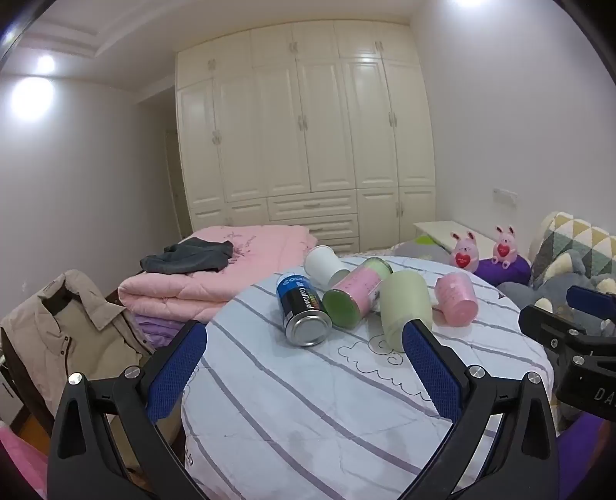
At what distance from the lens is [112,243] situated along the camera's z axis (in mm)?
2148

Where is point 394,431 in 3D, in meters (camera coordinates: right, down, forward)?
(0.088, 0.171, 0.167)

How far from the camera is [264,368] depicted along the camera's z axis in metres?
0.275

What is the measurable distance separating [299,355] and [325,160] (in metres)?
1.879

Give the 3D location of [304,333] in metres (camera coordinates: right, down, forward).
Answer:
(0.003, 0.106, 0.301)

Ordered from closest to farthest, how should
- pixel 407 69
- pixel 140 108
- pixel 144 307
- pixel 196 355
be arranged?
pixel 196 355 < pixel 144 307 < pixel 407 69 < pixel 140 108

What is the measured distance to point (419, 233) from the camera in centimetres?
163.9

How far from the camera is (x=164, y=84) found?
2.116 meters

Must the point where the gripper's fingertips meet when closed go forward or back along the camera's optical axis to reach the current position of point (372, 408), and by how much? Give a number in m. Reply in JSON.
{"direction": "forward", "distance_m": 0.070}

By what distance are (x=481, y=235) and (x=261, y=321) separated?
1.609 metres

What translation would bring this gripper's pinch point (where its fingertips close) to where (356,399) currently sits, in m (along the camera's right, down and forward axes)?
(0.058, 0.123, 0.084)

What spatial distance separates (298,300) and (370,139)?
76.01 inches

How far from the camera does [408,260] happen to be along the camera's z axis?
0.531 meters

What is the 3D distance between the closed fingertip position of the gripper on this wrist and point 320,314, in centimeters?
17.9

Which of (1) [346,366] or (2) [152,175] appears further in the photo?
(2) [152,175]

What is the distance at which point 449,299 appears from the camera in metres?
0.295

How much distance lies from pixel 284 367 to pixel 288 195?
188.2 centimetres

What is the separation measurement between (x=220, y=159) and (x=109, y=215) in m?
1.590

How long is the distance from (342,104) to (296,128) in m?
0.458

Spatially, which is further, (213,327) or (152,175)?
(152,175)

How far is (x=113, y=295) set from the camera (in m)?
2.094

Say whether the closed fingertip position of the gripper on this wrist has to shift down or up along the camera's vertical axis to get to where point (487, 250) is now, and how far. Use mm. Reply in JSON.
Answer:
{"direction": "up", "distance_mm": 48}

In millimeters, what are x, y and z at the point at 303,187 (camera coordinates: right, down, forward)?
(4, -564, 2012)

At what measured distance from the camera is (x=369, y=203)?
202.5cm

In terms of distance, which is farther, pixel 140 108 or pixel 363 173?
pixel 140 108

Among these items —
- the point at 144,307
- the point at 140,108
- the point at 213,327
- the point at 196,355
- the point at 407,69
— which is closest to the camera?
the point at 196,355

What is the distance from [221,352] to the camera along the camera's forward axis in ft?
1.008
